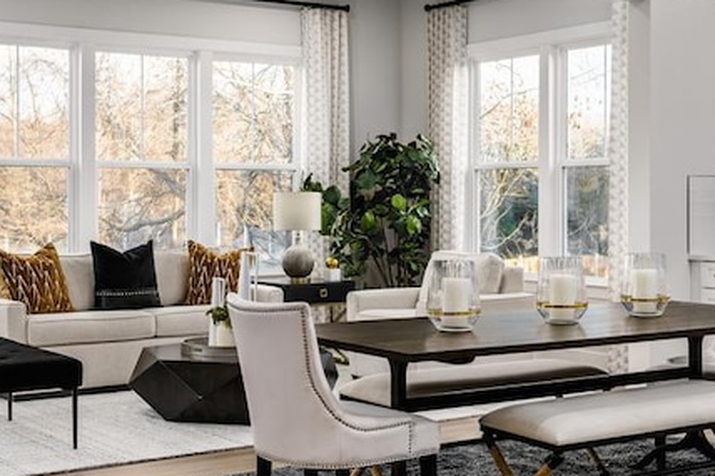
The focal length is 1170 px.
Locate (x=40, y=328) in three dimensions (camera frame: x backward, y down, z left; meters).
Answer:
(-7.03, 0.54, 1.91)

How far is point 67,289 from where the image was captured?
759 cm

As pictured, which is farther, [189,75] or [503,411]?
[189,75]

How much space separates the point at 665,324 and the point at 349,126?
535 centimetres

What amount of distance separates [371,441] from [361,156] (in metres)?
5.90

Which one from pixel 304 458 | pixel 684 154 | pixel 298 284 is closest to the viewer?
pixel 304 458

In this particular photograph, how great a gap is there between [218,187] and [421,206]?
5.21ft

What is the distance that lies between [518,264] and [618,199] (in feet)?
4.61

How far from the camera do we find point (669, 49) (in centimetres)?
679

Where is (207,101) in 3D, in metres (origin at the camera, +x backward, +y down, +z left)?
(-8.84, -1.04, 1.13)

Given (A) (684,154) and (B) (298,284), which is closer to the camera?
(A) (684,154)

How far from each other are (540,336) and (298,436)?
1000mm

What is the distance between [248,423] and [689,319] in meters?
2.47

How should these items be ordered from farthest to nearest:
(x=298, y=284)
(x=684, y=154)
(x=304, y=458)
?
1. (x=298, y=284)
2. (x=684, y=154)
3. (x=304, y=458)

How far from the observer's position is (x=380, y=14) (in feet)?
31.6

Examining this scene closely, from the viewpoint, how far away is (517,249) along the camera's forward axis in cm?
889

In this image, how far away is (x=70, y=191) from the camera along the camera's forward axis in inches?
329

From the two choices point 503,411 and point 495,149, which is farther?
point 495,149

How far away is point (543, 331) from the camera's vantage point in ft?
13.9

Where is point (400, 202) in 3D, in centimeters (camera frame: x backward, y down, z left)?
(-901, -27, -33)

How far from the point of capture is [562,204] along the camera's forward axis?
839 cm

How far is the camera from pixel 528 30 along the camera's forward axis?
853 cm

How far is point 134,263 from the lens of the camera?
25.5 ft
